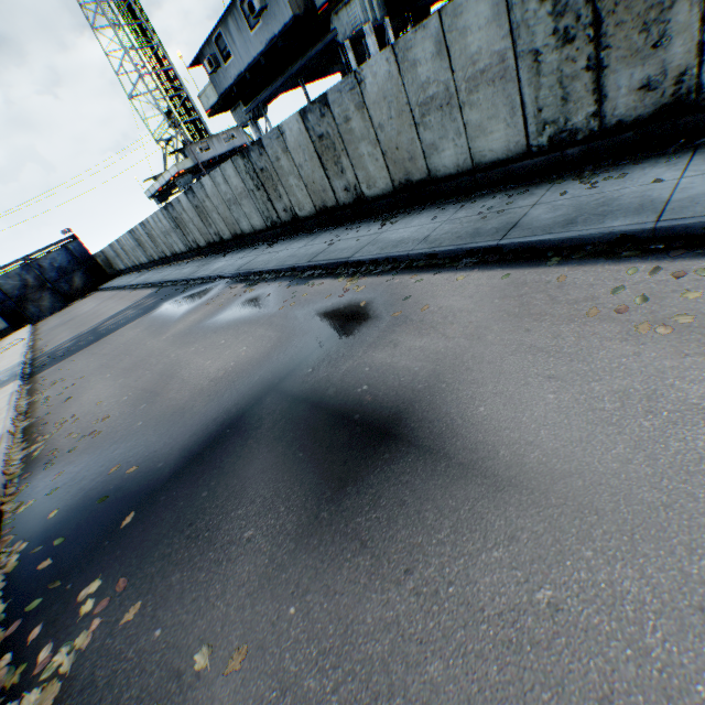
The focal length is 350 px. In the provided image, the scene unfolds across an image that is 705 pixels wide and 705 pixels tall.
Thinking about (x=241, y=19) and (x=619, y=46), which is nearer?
(x=619, y=46)

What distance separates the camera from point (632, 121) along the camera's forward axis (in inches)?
233

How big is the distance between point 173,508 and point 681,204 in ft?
22.9

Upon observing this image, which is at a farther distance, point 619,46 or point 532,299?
point 619,46

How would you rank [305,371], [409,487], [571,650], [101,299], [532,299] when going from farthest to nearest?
1. [101,299]
2. [305,371]
3. [532,299]
4. [409,487]
5. [571,650]

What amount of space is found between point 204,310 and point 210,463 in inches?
309

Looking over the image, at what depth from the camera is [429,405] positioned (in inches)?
141

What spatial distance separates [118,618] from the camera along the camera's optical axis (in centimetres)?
304

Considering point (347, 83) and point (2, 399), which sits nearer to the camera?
point (347, 83)

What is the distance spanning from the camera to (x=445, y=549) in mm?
2402

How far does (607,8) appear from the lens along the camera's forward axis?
533cm

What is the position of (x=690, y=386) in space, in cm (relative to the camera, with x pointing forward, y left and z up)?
(262, -251, -25)

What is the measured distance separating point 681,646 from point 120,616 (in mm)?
3915

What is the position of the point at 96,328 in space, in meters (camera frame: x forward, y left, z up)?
(17.36, 12.61, 1.17)

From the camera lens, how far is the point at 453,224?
725cm

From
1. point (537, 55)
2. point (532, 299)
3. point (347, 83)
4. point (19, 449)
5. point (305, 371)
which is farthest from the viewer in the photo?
point (347, 83)

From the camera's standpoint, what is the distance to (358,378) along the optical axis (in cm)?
450

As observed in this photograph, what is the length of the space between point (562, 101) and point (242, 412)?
25.2ft

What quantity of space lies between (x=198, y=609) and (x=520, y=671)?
234cm

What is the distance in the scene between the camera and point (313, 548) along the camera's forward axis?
9.25 feet

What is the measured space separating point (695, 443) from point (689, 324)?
4.41 ft

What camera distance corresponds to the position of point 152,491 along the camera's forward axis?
4.34 metres

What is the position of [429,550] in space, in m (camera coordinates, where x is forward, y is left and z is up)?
(2.44, -0.53, -1.37)
